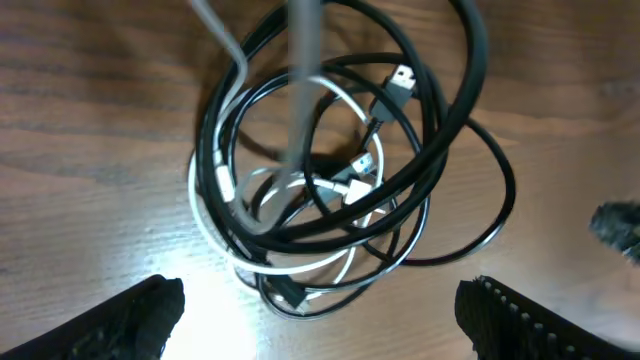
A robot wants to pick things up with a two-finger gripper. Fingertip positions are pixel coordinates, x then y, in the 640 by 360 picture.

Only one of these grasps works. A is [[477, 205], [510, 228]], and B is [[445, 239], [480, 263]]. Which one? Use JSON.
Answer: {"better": "A", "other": "slips"}

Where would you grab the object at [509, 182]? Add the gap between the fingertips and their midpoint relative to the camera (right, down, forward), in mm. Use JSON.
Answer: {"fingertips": [[485, 175], [520, 166]], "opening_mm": 40, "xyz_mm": [143, -8, 256]}

